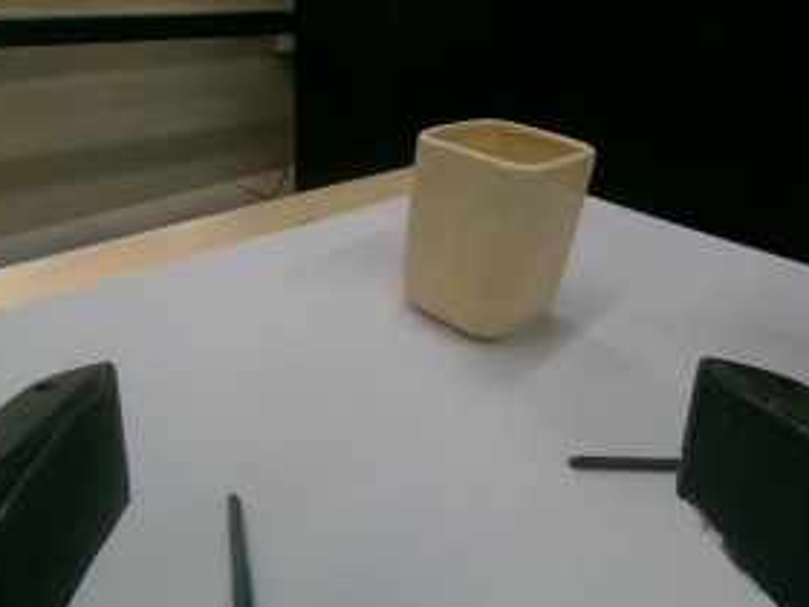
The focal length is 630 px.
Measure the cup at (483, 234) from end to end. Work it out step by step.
Real size: about 13.3 cm
Opposite edges: (458, 326), (514, 123)
Apparent size = sqrt((514 - 458)^2 + (326 - 123)^2) = 211 px
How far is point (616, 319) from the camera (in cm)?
41.5
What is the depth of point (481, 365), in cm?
36.0
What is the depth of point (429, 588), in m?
0.235
